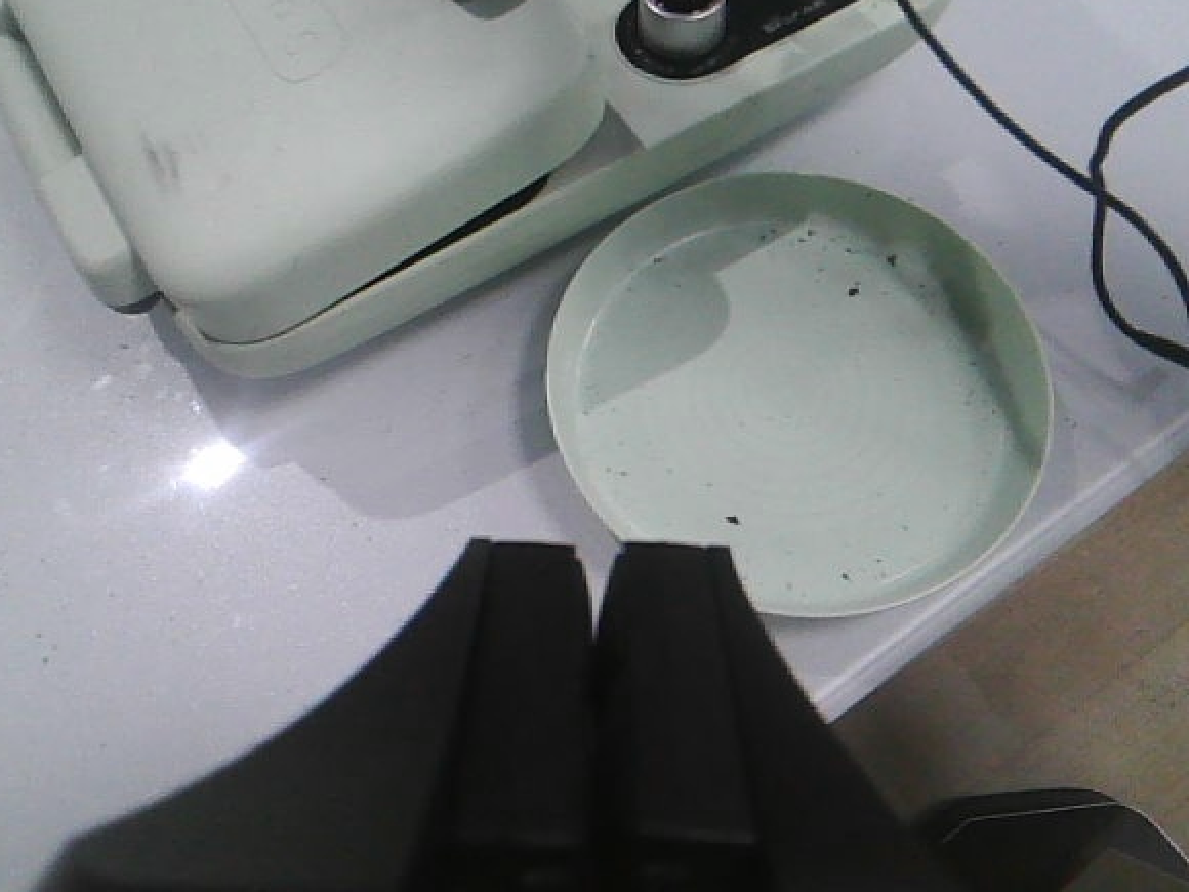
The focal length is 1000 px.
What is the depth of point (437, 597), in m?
0.098
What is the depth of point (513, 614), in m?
0.097
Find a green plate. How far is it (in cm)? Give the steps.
Pixel: (800, 380)
Edges: (576, 277), (1025, 501)
Apparent span = sqrt((1025 - 576)^2 + (501 - 277)^2) = 502 px
Real span: about 18.2 cm
Depth = focal length * real span / apparent span = 1000 * 18.2 / 502 = 36.3 cm
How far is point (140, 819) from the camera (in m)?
0.064
